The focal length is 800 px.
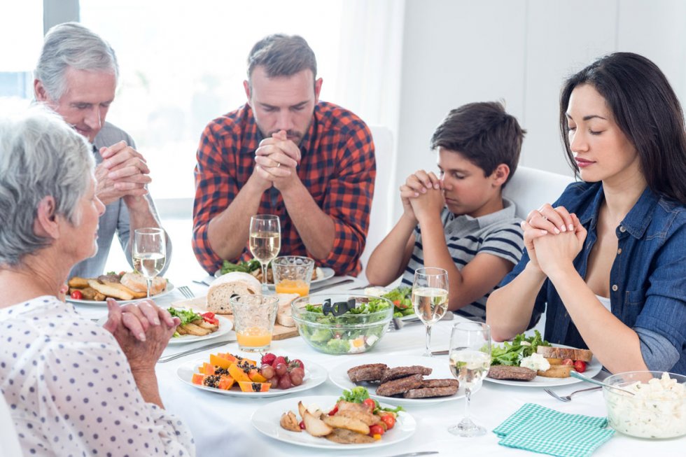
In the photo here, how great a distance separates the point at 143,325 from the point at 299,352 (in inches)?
18.4

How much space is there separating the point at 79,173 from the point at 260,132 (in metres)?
1.62

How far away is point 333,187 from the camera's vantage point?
2838mm

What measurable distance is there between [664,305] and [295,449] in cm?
89

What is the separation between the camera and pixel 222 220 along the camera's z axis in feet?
8.64

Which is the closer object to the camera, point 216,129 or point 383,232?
point 216,129

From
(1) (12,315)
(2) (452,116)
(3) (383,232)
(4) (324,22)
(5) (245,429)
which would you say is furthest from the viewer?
(4) (324,22)

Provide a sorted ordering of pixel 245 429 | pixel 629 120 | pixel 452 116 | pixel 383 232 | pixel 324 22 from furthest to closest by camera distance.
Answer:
1. pixel 324 22
2. pixel 383 232
3. pixel 452 116
4. pixel 629 120
5. pixel 245 429

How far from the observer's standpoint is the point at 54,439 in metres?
1.16

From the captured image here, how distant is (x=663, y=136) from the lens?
1.83 metres

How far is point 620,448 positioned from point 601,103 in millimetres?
840

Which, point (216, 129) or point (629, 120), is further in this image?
point (216, 129)

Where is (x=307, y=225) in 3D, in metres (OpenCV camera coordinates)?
(-0.12, -0.01, 2.64)

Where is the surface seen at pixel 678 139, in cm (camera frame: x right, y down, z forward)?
(77, -21, 184)

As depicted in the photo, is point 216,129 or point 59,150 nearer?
point 59,150

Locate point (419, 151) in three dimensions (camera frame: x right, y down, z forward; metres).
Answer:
(0.45, -0.45, 4.68)

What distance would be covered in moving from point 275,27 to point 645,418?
329cm

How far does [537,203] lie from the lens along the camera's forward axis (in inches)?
102

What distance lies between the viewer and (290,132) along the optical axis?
9.01ft

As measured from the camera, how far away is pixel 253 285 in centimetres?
215

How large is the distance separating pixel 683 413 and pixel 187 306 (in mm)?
1262

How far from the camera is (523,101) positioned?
15.8 feet

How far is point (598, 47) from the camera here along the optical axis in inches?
194
